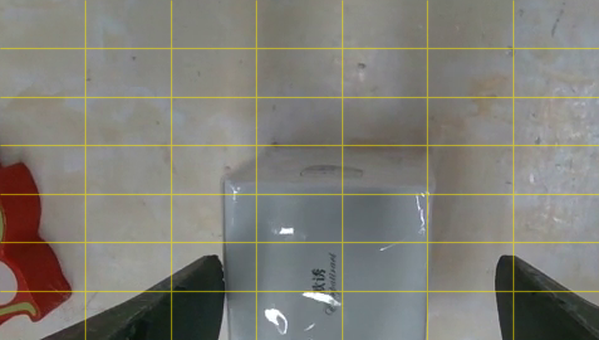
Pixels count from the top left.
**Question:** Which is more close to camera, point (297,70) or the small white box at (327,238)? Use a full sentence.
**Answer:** In the depth comparison of point (297,70) and the small white box at (327,238), the closer one is the small white box at (327,238).

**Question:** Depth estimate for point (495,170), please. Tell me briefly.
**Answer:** The depth of point (495,170) is 17.5 cm.

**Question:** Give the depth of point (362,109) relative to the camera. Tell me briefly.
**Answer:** The camera sees point (362,109) at a depth of 18.0 cm.

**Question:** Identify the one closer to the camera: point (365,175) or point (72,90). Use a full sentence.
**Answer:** Weighing point (365,175) against point (72,90) for camera distance, the nearer is point (365,175).

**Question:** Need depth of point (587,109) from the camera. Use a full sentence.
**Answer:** In this image, the depth of point (587,109) is roughly 16.5 cm.

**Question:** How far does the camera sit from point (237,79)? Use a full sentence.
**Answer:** The estimated depth of point (237,79) from the camera is 18.7 cm.

